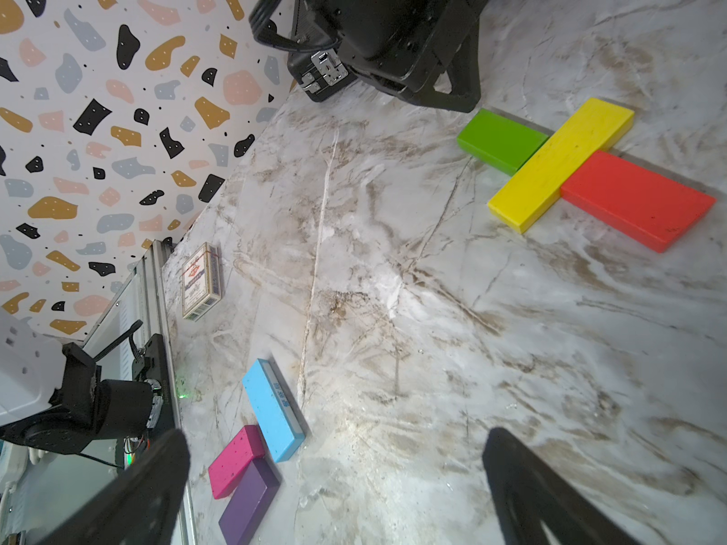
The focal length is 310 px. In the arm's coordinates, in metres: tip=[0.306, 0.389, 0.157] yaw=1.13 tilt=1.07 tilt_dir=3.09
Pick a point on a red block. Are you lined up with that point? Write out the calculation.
Red block: pixel (645, 205)
Where the gripper would land, going straight down: (462, 443)
Error right in the picture ≈ 0.121 m
Error up in the picture ≈ 0.108 m
Picture right, in the arm's axes = (cos(yaw), sin(yaw)) = (cos(1.13), sin(1.13)) = (0.427, 0.904)
Picture up, in the arm's axes = (-sin(yaw), cos(yaw)) = (-0.904, 0.427)
Move = error right * picture right + error up * picture up = 0.121 * (0.427, 0.904) + 0.108 * (-0.904, 0.427) = (-0.046, 0.155) m
New position = tip + move = (0.306, 0.389) + (-0.046, 0.155) = (0.260, 0.544) m
Distance to move = sqrt((-0.046)^2 + 0.155^2) = 0.162 m
Lined up (within 0.02 m)? 0.162 >= 0.02, so no
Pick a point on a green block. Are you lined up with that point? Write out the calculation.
Green block: pixel (503, 142)
Where the gripper would land, going straight down: (462, 443)
Error right in the picture ≈ 0.068 m
Error up in the picture ≈ 0.186 m
Picture right, in the arm's axes = (cos(yaw), sin(yaw)) = (cos(1.13), sin(1.13)) = (0.427, 0.904)
Picture up, in the arm's axes = (-sin(yaw), cos(yaw)) = (-0.904, 0.427)
Move = error right * picture right + error up * picture up = 0.068 * (0.427, 0.904) + 0.186 * (-0.904, 0.427) = (-0.139, 0.141) m
New position = tip + move = (0.306, 0.389) + (-0.139, 0.141) = (0.167, 0.530) m
Distance to move = sqrt((-0.139)^2 + 0.141^2) = 0.198 m
Lined up (within 0.02 m)? 0.198 >= 0.02, so no
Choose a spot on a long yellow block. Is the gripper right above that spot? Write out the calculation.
Long yellow block: pixel (597, 126)
Where the gripper would land, going straight down: (462, 443)
Error right in the picture ≈ 0.119 m
Error up in the picture ≈ 0.168 m
Picture right, in the arm's axes = (cos(yaw), sin(yaw)) = (cos(1.13), sin(1.13)) = (0.427, 0.904)
Picture up, in the arm's axes = (-sin(yaw), cos(yaw)) = (-0.904, 0.427)
Move = error right * picture right + error up * picture up = 0.119 * (0.427, 0.904) + 0.168 * (-0.904, 0.427) = (-0.101, 0.179) m
New position = tip + move = (0.306, 0.389) + (-0.101, 0.179) = (0.205, 0.568) m
Distance to move = sqrt((-0.101)^2 + 0.179^2) = 0.206 m
Lined up (within 0.02 m)? 0.206 >= 0.02, so no
